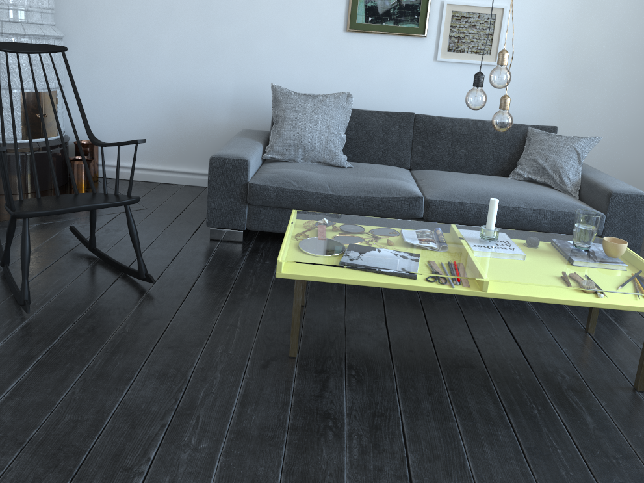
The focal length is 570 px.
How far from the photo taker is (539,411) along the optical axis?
1.97 m

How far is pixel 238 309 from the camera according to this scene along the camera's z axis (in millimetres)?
2457

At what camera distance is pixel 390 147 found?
3.71 metres

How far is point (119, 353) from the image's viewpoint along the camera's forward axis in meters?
2.06

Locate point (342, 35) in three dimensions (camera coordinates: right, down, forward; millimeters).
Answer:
(147, -1443, 3886)

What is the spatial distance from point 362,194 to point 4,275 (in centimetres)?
176

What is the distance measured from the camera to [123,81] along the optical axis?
13.3 ft

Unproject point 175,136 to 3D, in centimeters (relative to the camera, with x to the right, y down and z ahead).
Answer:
(-109, -78, 417)

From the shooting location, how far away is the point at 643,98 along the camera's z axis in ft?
13.0

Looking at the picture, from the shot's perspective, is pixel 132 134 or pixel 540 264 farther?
pixel 540 264

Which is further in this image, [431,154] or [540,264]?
[540,264]

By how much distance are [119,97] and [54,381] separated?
108 inches

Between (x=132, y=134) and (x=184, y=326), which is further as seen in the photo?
(x=132, y=134)

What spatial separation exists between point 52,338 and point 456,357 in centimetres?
149

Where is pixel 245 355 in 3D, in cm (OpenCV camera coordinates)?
(-28, 41, 213)

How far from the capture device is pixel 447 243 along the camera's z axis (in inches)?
448

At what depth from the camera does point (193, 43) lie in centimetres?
394

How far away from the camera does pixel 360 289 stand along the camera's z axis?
2.75 metres

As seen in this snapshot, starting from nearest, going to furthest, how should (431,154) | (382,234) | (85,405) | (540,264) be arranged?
(85,405)
(431,154)
(540,264)
(382,234)

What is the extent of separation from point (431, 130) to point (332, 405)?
2.30 m

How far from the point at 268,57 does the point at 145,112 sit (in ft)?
3.27

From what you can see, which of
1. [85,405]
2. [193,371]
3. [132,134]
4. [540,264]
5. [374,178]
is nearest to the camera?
[85,405]

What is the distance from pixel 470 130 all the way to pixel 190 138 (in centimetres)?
201
